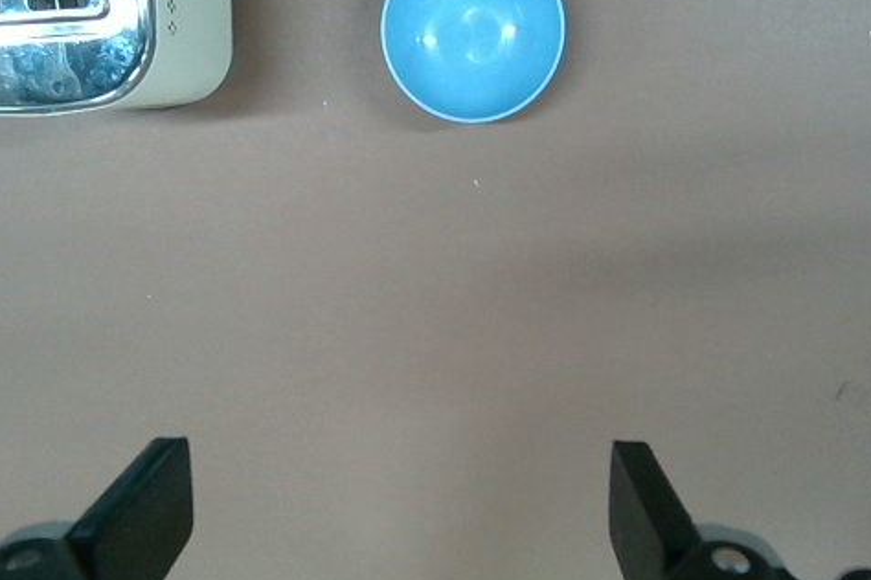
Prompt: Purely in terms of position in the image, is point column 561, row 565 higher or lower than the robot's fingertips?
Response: Lower

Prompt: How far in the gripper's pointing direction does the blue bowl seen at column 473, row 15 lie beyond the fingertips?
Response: Approx. 40.9 cm

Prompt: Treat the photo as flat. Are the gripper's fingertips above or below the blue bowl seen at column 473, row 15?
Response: Below

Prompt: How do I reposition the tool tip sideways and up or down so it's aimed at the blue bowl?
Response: Right 3.2 cm and up 18.3 cm

